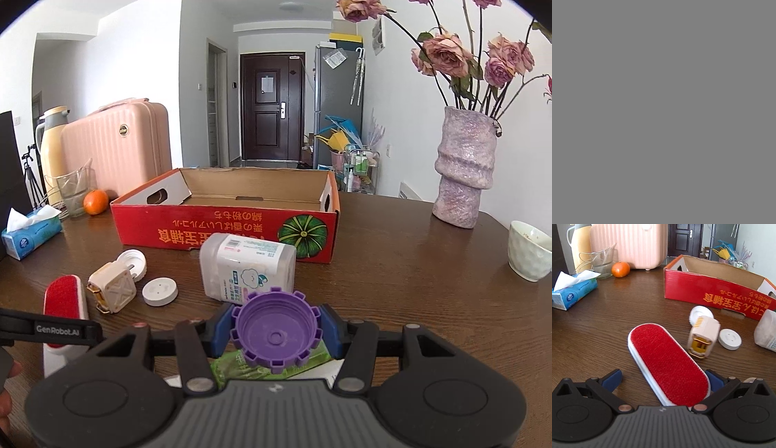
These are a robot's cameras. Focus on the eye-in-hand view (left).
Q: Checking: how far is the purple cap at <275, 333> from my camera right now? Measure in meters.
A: ~0.135m.
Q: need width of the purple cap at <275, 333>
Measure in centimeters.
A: ~4.6cm.
